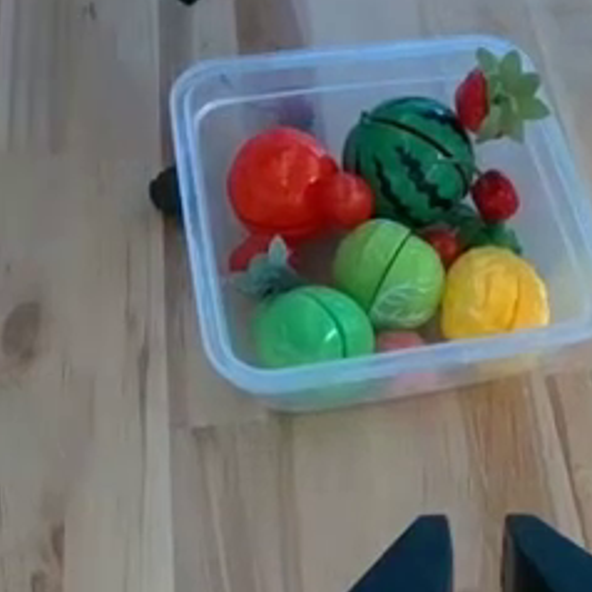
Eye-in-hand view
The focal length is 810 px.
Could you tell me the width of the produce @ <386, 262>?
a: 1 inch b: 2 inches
b
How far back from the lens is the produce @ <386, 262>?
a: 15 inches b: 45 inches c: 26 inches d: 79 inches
a
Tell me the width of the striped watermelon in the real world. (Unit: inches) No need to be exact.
2 inches
